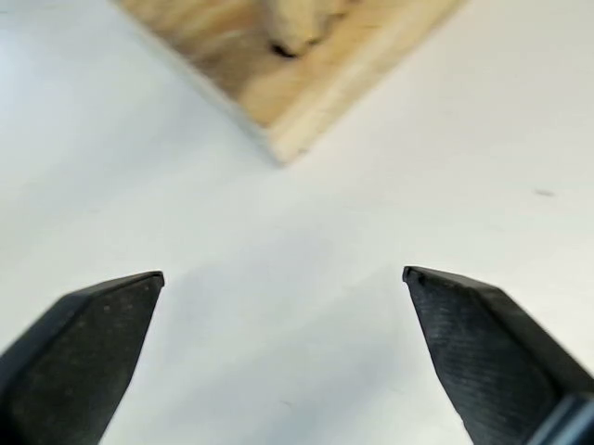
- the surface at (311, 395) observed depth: 107 millimetres
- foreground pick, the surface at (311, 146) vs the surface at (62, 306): the surface at (62, 306)
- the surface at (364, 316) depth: 108 millimetres
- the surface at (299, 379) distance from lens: 109 millimetres
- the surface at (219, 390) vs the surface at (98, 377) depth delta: 47 millimetres
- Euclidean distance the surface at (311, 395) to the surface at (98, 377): 71 millimetres
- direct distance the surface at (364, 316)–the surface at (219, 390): 64 millimetres
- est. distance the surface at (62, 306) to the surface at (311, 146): 109 millimetres
